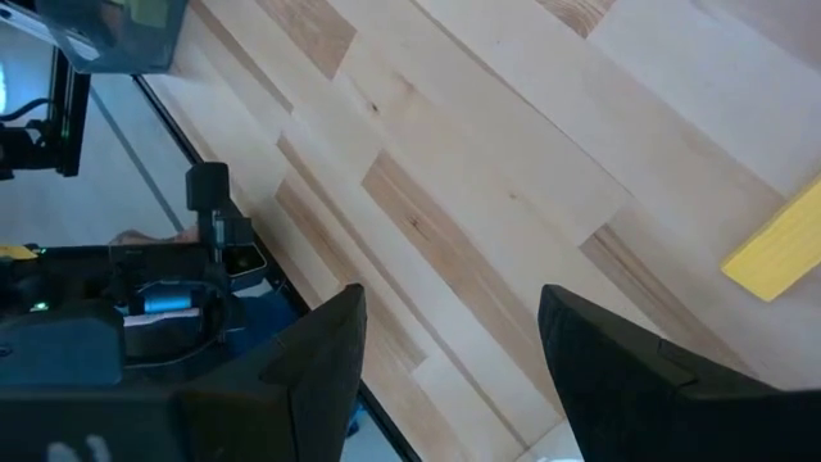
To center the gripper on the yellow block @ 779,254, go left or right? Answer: It's right for the yellow block @ 779,254.
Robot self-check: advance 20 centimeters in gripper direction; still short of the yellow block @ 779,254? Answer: no
